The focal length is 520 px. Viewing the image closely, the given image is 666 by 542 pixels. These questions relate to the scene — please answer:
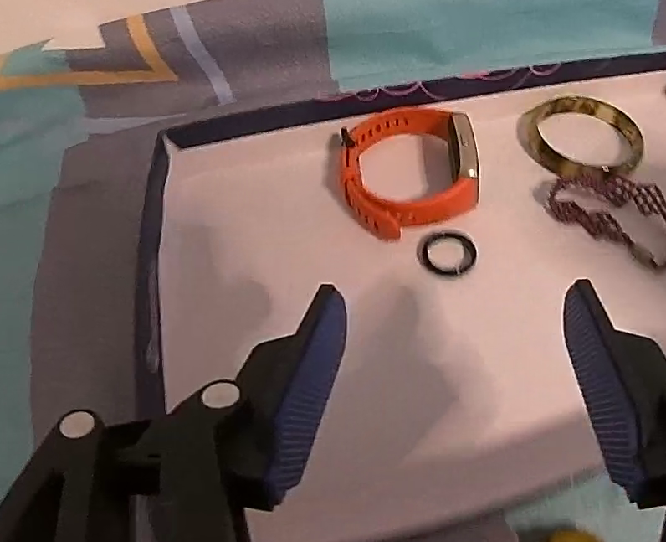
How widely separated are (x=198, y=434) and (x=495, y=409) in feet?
0.393

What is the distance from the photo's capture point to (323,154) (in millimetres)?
245

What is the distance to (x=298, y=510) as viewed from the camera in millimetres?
157

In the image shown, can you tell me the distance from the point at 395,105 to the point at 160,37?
0.153m

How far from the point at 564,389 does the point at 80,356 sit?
18.8 centimetres

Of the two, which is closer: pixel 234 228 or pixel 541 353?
pixel 541 353

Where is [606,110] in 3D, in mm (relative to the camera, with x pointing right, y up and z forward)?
(146, 84, 239)

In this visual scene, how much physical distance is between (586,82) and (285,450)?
25.0cm

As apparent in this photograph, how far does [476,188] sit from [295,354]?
0.446 feet

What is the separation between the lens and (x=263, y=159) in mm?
244

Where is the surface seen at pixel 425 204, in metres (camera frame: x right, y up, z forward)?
(0.037, 0.026, 0.201)

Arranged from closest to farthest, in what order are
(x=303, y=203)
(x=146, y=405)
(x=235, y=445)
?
(x=235, y=445) → (x=146, y=405) → (x=303, y=203)

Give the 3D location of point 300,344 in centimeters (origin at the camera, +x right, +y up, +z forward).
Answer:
(-0.7, -1.5, 10.1)

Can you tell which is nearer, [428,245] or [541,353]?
[541,353]

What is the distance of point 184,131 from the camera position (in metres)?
0.230

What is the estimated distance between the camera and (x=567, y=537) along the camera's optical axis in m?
0.134

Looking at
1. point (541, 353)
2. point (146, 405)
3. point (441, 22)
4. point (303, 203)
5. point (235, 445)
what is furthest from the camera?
point (441, 22)

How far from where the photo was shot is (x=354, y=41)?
11.53 inches

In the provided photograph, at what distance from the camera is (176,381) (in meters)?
0.176

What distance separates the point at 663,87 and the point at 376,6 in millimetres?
186

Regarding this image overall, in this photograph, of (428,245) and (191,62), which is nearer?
(428,245)

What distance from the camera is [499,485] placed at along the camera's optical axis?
0.153m

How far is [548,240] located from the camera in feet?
0.671
